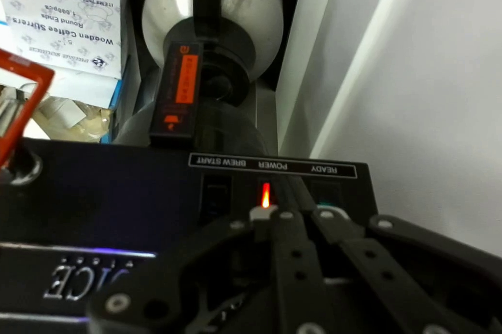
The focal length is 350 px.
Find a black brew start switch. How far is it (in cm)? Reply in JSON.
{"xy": [216, 193], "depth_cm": 17.9}
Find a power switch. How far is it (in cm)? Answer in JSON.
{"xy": [266, 195], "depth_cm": 16.8}
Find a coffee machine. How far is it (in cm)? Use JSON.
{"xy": [102, 193], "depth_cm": 17.5}
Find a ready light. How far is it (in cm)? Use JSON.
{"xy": [327, 193], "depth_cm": 18.3}
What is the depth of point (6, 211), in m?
0.166
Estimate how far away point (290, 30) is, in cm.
48.4
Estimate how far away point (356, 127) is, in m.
0.384
